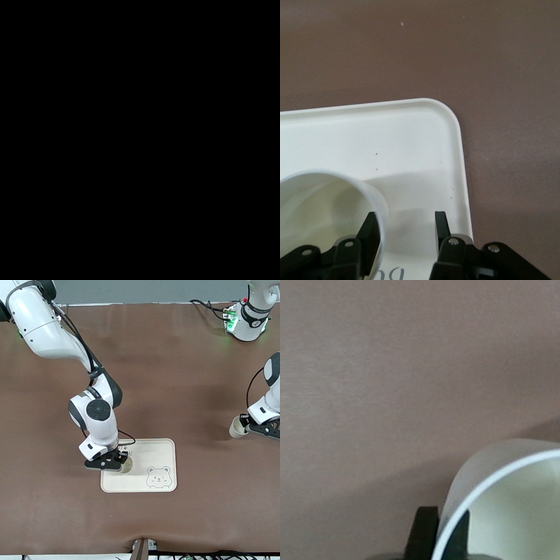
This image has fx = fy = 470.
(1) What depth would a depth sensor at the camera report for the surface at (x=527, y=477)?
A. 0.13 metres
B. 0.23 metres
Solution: B
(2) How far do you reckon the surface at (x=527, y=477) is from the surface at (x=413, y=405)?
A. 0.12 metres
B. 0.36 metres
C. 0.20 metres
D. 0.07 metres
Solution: D
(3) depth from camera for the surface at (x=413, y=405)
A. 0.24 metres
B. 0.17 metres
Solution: A
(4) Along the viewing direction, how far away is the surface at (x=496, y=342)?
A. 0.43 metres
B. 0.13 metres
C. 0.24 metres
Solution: C
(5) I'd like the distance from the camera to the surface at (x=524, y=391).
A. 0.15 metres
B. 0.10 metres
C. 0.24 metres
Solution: C
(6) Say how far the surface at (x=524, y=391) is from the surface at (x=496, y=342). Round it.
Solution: 0.03 metres
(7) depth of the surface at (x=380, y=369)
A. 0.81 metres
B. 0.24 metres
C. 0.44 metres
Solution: B
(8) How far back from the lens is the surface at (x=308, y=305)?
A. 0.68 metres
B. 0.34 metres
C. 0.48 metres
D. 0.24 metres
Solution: D
